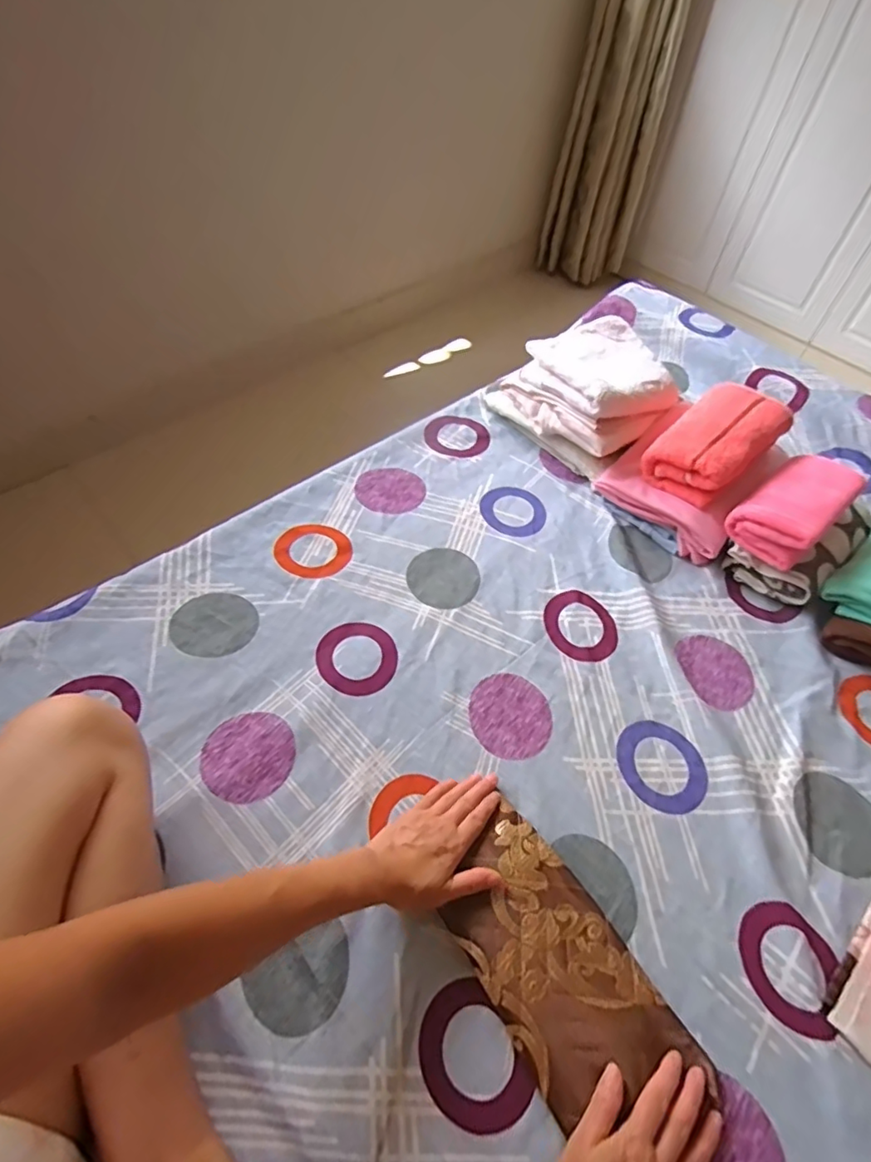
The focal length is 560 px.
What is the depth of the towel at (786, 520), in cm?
69.2
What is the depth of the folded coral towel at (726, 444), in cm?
75.2
